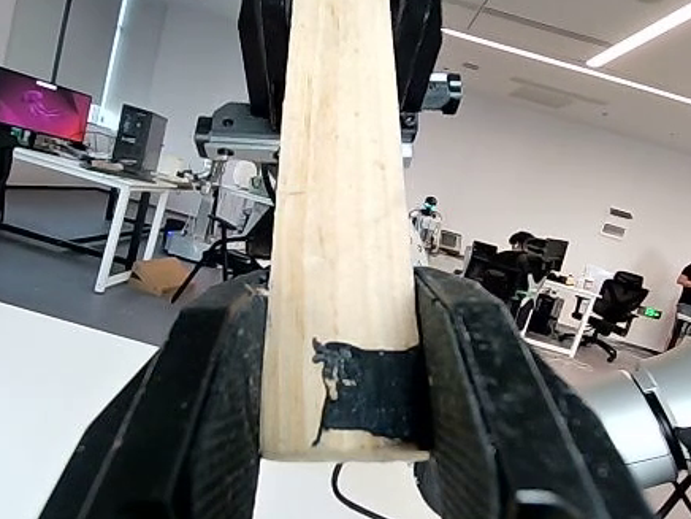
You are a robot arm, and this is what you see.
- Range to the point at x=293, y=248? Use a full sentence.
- From the lens, the point at x=293, y=248 is about 9.5 centimeters away.
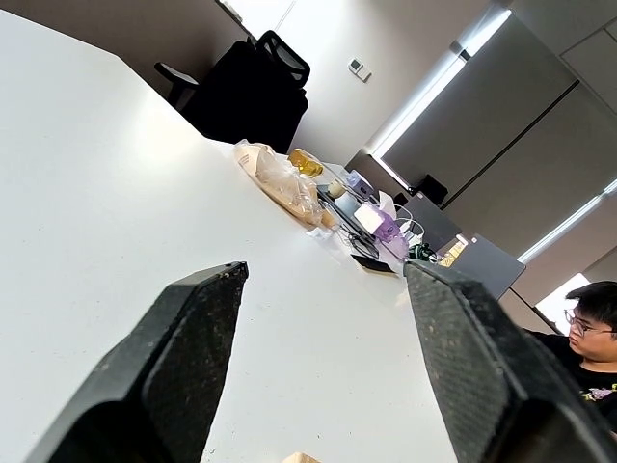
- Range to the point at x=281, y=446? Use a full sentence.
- From the lens, the point at x=281, y=446 is about 18.6 centimeters away.
